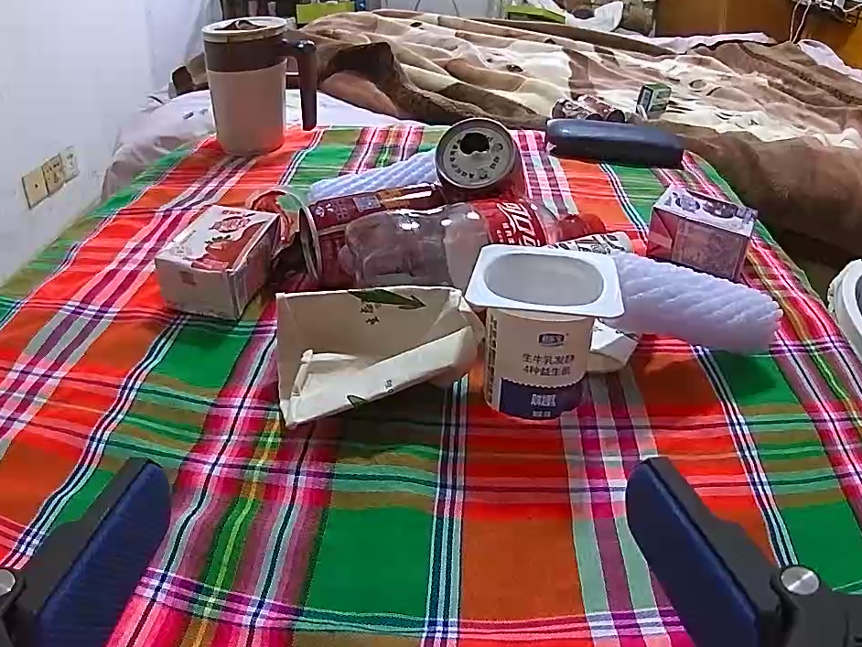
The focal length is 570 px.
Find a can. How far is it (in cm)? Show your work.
Location: (479, 158)
Opposite edges: (435, 169), (516, 145)
Size in the image = √((516 − 435)² + (169 − 145)²) = 84 px
Physical size ≈ 4.9 cm
Depth = focal length × physical size ÷ size in the image = 570 × 4.9 ÷ 84 = 33.2 cm
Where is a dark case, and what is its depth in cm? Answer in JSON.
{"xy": [611, 142], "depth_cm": 51.3}
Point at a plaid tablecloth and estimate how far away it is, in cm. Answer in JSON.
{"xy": [410, 538], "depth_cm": 18.9}
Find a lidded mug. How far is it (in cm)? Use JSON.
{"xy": [250, 85], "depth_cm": 50.6}
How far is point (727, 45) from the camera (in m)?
1.670
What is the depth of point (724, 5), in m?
1.723
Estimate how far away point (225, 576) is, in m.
0.172
